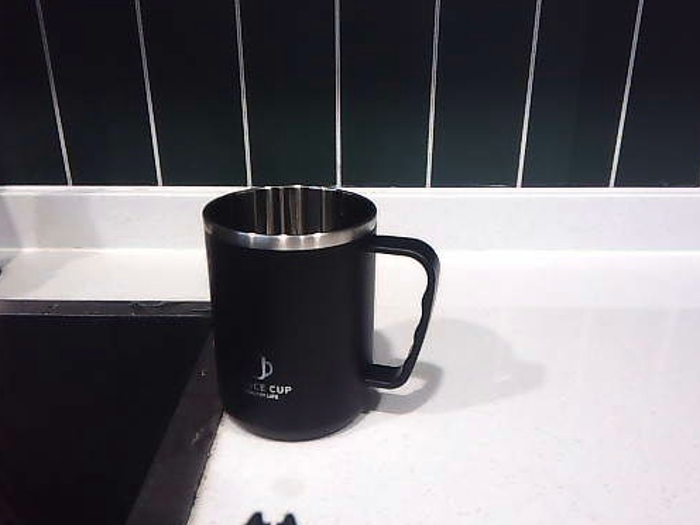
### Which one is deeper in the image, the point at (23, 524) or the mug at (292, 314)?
the point at (23, 524)

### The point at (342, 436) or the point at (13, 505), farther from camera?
the point at (13, 505)

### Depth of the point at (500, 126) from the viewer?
53.7 cm

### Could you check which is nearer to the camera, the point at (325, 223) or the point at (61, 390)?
the point at (325, 223)

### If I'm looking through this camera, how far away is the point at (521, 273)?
52.3 cm

